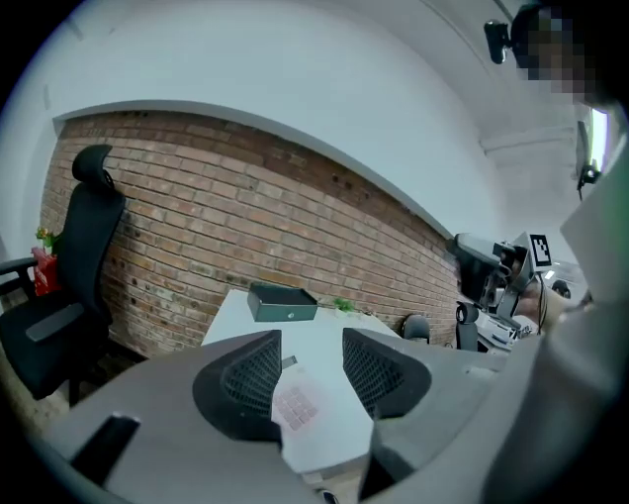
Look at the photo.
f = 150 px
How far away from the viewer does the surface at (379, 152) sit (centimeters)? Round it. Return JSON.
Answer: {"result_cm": 61}
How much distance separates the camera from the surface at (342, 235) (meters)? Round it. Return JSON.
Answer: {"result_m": 0.77}
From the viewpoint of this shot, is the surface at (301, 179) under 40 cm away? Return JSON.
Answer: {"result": false}
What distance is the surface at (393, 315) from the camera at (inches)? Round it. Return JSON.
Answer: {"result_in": 40}
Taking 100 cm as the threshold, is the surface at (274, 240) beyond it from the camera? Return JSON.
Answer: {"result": false}
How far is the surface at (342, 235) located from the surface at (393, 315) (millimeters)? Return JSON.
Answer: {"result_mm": 757}
